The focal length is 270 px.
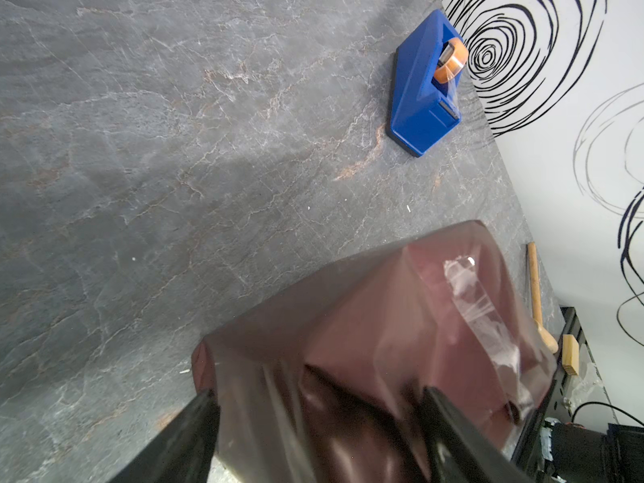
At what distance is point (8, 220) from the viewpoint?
13.8 cm

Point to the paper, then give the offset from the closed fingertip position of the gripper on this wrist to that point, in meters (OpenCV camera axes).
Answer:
(375, 317), offset (0.019, -0.027, -0.001)

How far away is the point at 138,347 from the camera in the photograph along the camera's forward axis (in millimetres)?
156

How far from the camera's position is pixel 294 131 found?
0.257 m

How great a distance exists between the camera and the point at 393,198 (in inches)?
12.55

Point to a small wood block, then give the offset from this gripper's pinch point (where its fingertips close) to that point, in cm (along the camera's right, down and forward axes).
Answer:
[570,353], offset (44.0, 13.4, 38.3)

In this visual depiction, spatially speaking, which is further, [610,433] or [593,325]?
[593,325]

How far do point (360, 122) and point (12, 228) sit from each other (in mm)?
297

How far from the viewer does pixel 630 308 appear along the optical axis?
1.654 feet

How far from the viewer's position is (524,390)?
4.47 inches

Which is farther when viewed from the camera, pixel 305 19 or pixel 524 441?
pixel 524 441

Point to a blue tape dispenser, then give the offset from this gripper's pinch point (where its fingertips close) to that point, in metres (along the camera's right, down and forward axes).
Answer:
(422, 83), offset (0.116, -0.222, 0.218)

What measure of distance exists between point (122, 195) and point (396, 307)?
175 millimetres

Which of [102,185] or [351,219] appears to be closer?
[102,185]

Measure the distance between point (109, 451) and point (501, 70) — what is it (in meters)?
0.755

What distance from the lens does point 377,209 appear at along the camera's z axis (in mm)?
299

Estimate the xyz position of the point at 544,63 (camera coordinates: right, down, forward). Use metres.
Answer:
(0.406, -0.305, 0.498)

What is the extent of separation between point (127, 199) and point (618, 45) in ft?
2.290

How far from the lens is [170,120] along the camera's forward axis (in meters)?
0.195

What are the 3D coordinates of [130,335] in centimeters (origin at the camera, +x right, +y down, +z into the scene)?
(-11.2, 5.2, 15.6)
